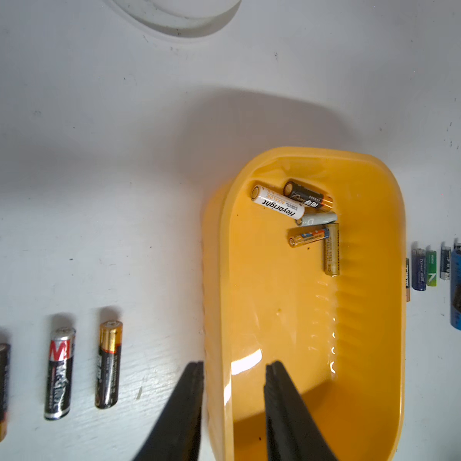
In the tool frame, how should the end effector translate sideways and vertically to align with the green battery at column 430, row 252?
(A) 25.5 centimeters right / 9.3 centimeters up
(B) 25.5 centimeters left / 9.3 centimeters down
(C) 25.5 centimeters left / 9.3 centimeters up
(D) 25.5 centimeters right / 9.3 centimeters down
(D) 25.5 centimeters right / 9.3 centimeters down
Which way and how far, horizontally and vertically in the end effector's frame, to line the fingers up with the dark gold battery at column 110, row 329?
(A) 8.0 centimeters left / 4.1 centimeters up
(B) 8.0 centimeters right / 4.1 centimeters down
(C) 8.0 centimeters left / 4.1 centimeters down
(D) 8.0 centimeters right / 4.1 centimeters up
(C) 8.0 centimeters left / 4.1 centimeters down
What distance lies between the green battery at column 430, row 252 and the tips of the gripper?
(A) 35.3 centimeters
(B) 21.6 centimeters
(A) 35.3 centimeters
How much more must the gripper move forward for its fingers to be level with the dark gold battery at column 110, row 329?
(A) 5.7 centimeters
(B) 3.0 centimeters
(A) 5.7 centimeters
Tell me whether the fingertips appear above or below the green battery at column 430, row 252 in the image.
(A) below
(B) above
(A) below
